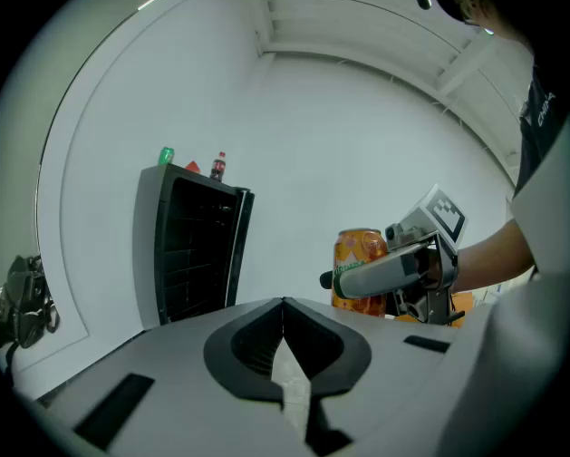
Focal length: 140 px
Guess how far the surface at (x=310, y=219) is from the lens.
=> approximately 89 centimeters
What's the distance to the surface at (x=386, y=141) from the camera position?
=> approximately 73 centimeters
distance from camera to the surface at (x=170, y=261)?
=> approximately 61 centimeters
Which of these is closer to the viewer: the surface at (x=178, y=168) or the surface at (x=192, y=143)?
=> the surface at (x=178, y=168)
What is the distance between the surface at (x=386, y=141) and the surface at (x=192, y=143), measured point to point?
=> approximately 124 centimeters
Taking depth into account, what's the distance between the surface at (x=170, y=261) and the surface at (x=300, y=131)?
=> approximately 117 centimeters
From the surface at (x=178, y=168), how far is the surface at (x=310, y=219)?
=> approximately 75 centimeters
